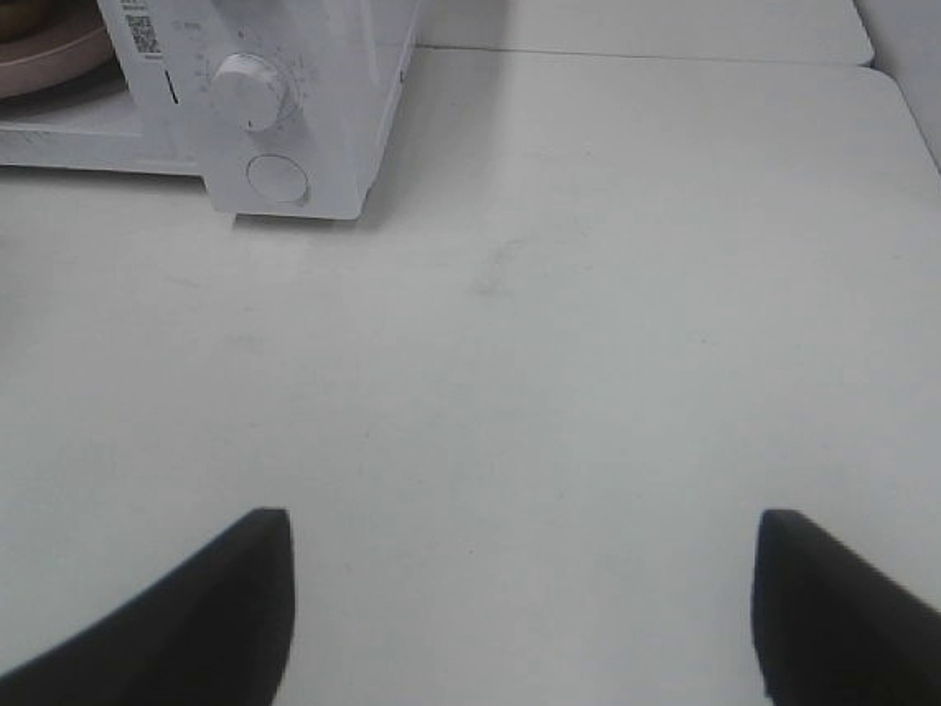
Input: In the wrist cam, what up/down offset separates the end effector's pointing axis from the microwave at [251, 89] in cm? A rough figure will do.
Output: Moving 4 cm up aligns it.
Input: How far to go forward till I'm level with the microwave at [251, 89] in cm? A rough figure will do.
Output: Something like 36 cm.
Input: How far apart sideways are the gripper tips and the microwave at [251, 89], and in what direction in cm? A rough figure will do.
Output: It comes to 14 cm to the left.
